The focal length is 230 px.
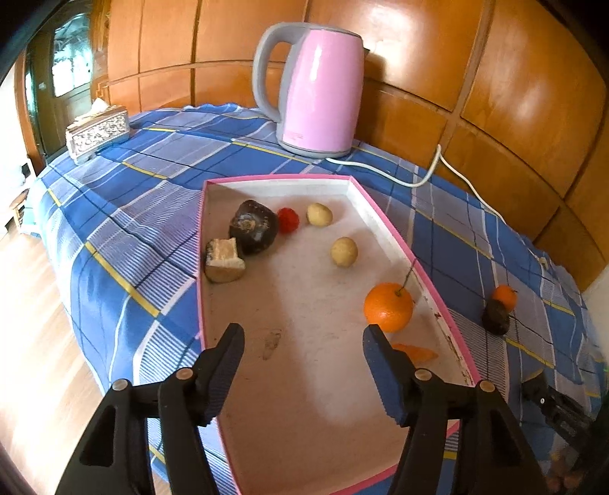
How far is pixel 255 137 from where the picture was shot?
0.413 meters

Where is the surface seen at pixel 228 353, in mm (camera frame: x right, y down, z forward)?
(-31, 37, 89)

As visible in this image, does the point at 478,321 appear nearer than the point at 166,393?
No

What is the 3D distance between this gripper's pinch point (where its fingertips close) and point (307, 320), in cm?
5.1

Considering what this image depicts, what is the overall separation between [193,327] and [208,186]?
16.0 cm

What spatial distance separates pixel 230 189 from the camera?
0.253 metres

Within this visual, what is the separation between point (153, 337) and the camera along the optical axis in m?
0.152

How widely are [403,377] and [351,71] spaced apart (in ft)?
1.312

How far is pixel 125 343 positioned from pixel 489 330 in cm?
37.9

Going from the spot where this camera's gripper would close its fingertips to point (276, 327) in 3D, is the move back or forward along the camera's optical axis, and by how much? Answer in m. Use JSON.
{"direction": "forward", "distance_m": 0.042}

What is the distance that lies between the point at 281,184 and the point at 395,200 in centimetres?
17.8

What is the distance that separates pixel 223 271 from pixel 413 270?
6.67 inches

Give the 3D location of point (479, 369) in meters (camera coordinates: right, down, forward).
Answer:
(0.180, 0.106, 0.171)

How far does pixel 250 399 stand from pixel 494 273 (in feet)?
1.244

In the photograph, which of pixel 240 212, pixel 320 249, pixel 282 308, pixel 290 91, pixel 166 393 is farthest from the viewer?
pixel 290 91

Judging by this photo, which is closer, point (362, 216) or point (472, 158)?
point (362, 216)

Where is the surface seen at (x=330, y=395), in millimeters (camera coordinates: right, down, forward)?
(19, 90, 145)

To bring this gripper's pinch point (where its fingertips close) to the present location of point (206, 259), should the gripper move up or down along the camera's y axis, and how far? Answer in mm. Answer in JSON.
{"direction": "up", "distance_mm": 39}

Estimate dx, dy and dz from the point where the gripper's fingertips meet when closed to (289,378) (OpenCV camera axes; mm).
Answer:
(-9, 44, 19)

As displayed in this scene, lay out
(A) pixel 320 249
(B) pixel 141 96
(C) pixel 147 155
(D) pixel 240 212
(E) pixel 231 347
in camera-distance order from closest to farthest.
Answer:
(E) pixel 231 347 < (D) pixel 240 212 < (A) pixel 320 249 < (C) pixel 147 155 < (B) pixel 141 96

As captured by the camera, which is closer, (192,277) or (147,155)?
(192,277)

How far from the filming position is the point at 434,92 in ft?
1.113

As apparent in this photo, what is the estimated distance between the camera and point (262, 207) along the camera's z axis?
20.7cm

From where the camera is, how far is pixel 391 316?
0.531ft

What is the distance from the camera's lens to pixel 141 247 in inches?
7.78

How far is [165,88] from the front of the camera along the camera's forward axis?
56.5 cm

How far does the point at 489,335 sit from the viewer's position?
0.665 feet
